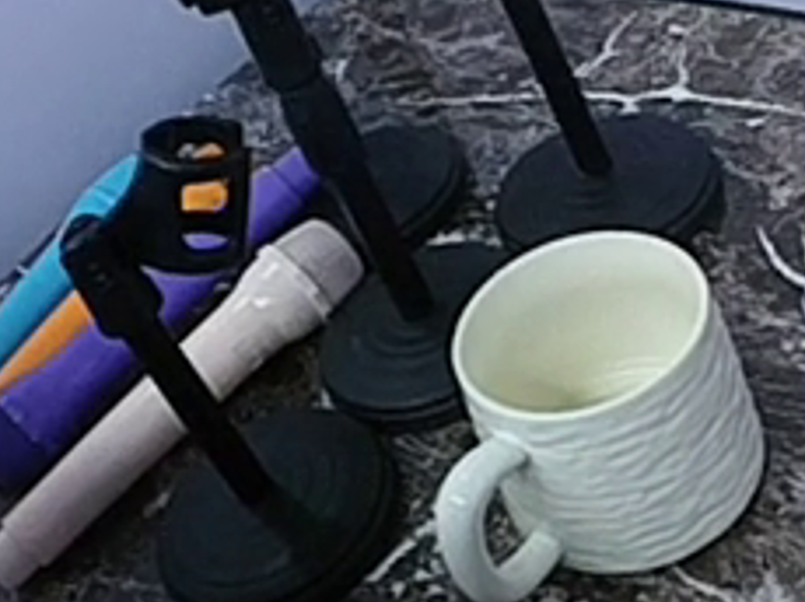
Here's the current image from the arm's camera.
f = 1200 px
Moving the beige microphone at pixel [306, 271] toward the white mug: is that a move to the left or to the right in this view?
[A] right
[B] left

A

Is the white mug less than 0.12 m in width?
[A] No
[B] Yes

B

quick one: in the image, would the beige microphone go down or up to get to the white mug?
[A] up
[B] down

B

